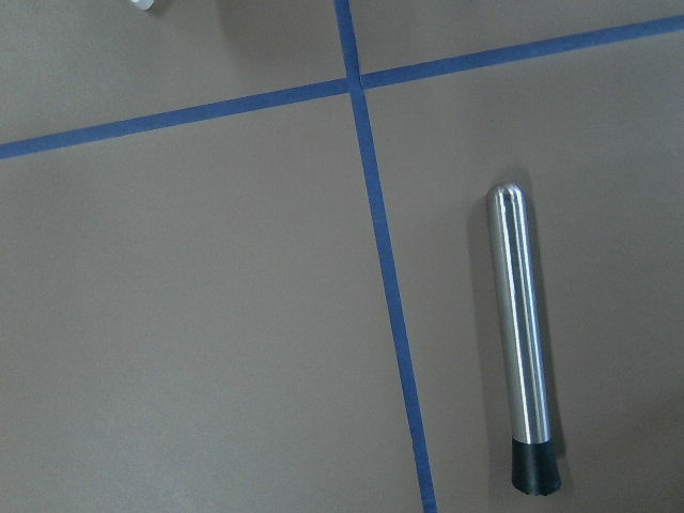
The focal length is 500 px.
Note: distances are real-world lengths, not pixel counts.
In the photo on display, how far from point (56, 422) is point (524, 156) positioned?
1.250 feet

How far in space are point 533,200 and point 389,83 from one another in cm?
12.6

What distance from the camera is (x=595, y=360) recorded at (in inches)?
13.76

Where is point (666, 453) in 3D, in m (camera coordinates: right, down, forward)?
(0.233, 0.140, 0.356)

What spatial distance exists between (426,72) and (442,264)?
130 mm

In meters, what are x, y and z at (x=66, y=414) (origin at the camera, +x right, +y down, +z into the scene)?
(-0.199, 0.112, 0.359)

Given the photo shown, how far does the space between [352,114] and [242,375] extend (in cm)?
19.7

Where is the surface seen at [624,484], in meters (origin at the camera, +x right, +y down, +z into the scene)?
(0.205, 0.164, 0.359)

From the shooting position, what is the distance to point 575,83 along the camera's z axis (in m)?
0.331

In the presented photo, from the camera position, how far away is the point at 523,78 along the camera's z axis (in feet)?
1.085

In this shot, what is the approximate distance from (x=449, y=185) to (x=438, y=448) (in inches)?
7.38

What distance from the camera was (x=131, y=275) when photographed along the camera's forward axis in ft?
1.140

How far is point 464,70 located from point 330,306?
183 millimetres

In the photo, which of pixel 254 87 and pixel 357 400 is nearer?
pixel 254 87

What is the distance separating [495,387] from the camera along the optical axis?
1.156ft

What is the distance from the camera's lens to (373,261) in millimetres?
344

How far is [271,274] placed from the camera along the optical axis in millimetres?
346

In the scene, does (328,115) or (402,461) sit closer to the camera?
(328,115)

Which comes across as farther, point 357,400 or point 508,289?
point 357,400

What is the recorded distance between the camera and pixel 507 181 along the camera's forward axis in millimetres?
338

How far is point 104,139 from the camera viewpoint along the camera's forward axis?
338 mm
